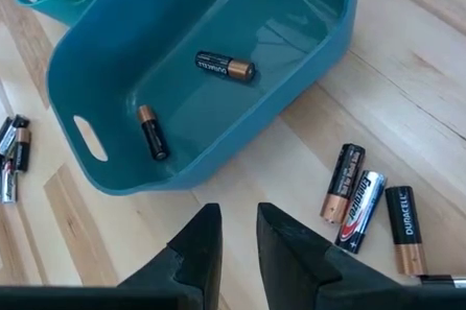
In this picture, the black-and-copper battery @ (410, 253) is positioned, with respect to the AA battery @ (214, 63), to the right.
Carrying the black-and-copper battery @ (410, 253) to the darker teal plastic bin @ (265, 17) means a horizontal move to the left in the frame.
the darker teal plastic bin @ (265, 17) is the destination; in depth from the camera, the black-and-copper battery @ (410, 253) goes farther
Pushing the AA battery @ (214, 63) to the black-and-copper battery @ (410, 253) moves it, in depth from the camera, closer
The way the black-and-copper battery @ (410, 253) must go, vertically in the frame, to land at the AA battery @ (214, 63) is up.
